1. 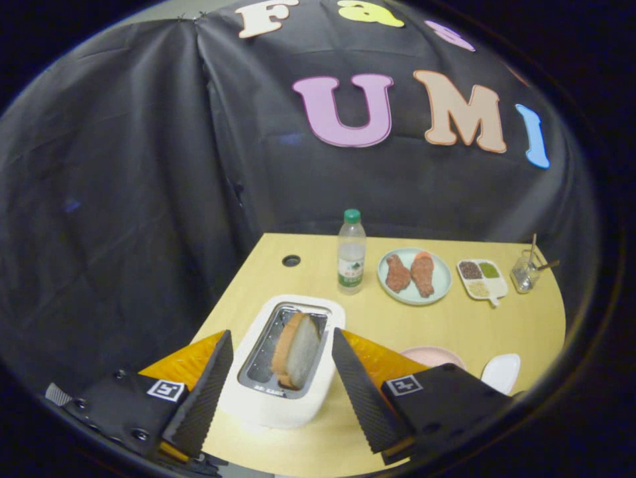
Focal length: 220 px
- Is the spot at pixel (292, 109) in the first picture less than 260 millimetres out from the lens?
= no
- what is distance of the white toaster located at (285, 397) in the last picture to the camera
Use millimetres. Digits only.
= 166
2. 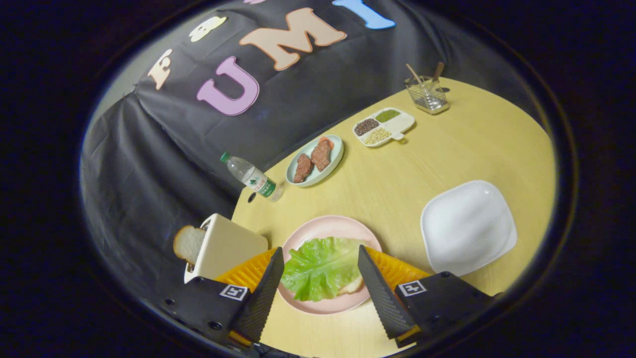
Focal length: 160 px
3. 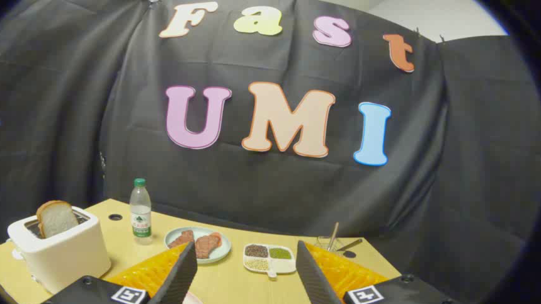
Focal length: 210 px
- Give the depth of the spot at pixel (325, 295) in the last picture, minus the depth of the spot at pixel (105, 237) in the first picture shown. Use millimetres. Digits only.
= -290
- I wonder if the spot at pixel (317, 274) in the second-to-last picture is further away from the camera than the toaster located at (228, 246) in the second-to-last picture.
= no
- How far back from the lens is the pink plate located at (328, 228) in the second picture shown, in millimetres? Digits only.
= 288
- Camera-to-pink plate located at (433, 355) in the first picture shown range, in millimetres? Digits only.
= 312
